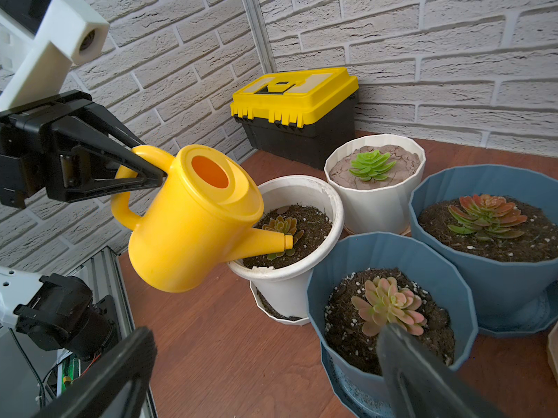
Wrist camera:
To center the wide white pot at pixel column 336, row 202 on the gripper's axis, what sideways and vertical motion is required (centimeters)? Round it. 8 to the right and 4 down
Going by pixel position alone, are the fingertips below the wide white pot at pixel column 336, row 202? yes
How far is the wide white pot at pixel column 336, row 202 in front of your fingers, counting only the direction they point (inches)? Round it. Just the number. 8
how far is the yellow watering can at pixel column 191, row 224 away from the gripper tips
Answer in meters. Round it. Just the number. 0.13
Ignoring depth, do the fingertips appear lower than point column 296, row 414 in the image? no
